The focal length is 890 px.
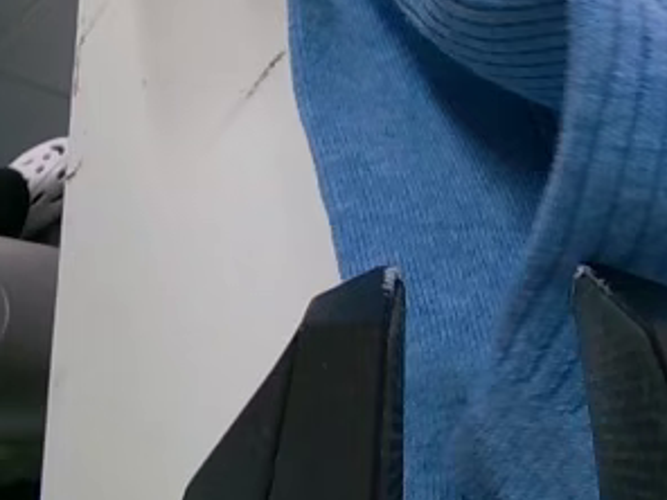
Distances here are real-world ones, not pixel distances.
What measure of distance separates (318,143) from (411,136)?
18 millimetres

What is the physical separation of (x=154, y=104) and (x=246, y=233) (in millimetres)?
44

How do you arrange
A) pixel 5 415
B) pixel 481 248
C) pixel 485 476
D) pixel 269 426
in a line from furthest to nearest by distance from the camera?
pixel 5 415 → pixel 481 248 → pixel 485 476 → pixel 269 426

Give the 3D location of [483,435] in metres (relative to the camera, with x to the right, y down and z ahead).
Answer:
(0.019, 0.024, 0.112)

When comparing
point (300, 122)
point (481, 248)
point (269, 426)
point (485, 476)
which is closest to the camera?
point (269, 426)

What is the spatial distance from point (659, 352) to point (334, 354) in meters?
0.028

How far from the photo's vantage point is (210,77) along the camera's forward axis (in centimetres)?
19.0

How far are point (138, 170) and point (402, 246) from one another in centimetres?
6.2

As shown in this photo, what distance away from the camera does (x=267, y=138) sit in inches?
6.93

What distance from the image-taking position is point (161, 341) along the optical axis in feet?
0.511

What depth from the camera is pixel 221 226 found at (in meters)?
0.166

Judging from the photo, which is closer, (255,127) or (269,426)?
(269,426)

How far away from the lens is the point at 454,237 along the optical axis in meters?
0.144

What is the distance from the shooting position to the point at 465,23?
4.74 inches

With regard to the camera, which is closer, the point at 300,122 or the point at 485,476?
the point at 485,476

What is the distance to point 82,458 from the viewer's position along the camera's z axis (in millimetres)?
147

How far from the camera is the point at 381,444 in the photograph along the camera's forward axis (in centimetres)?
7.0

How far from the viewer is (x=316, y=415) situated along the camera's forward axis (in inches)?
2.85

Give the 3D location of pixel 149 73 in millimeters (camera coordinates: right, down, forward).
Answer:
(-40, -39, 195)

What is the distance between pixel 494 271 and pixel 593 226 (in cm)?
4.3

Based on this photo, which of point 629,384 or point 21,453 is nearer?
point 629,384

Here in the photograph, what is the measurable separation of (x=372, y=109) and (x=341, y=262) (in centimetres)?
3.2

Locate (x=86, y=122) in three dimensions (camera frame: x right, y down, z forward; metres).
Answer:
(-0.052, -0.027, 0.191)
